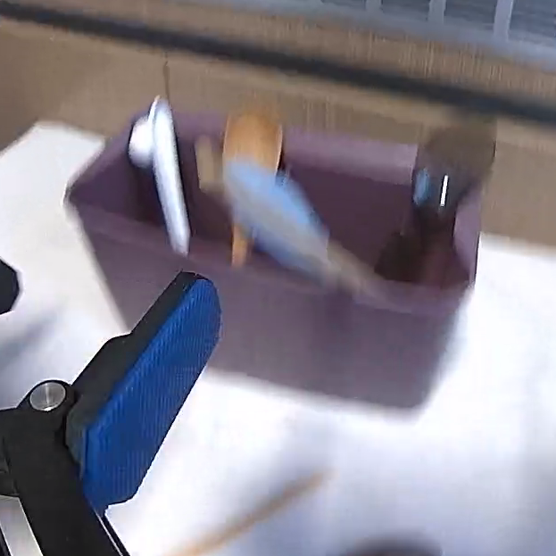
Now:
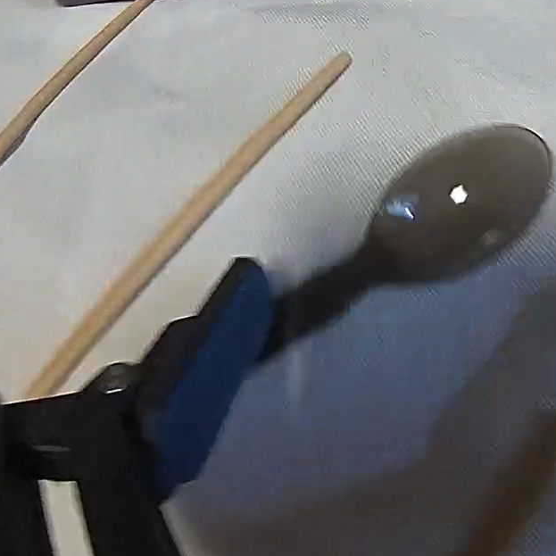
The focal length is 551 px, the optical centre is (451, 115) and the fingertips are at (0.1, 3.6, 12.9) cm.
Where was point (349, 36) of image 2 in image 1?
[336, 455]
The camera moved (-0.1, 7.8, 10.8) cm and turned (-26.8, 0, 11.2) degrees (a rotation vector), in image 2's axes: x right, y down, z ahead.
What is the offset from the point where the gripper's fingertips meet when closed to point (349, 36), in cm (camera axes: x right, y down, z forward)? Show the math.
Same point in image 1: (336, 455)
Lens distortion: too large to triangulate
Depth ≈ 17.4 cm
Right of the camera = (x - centre x) * depth / focal length = (349 - 451) * 17.4 / 551 = -3.2 cm
Down from the camera = (y - centre y) * depth / focal length = (36 - 115) * 17.4 / 551 = -2.5 cm
Offset = (right, down, depth) - fingertips = (-3.2, -2.5, 17.4) - (0.1, 3.6, 12.9) = (-3.3, -6.1, 4.5) cm
Would closing now pinch that exact spot? no
